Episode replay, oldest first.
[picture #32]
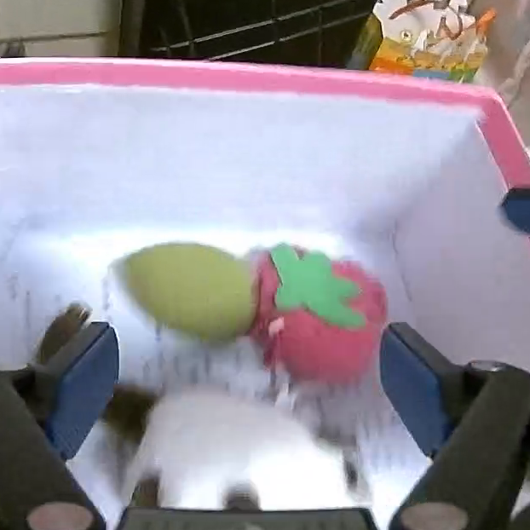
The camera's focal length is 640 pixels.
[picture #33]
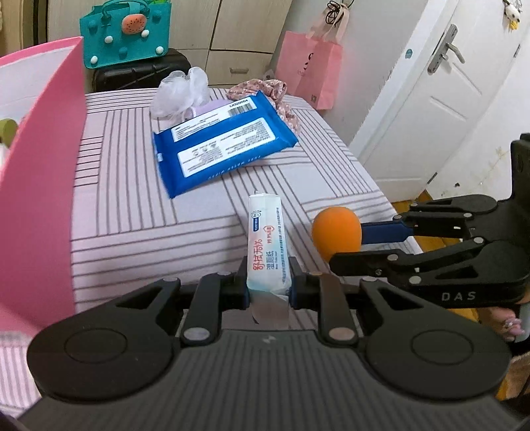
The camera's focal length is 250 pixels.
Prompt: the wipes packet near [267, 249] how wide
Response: approx. 21 mm

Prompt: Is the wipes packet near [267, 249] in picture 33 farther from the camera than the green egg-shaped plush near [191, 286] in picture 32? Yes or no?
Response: no

